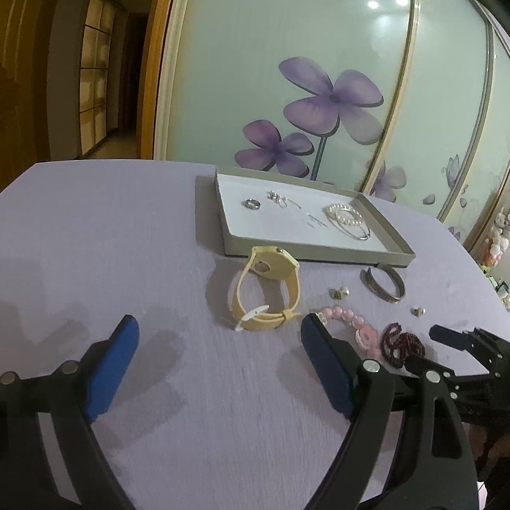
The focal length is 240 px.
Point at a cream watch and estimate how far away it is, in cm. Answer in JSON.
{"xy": [272, 263], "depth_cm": 21.7}
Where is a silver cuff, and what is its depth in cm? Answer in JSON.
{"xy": [373, 284], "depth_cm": 24.9}
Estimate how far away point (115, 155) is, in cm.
242.3
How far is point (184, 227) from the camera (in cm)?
27.6
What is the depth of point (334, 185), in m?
0.85
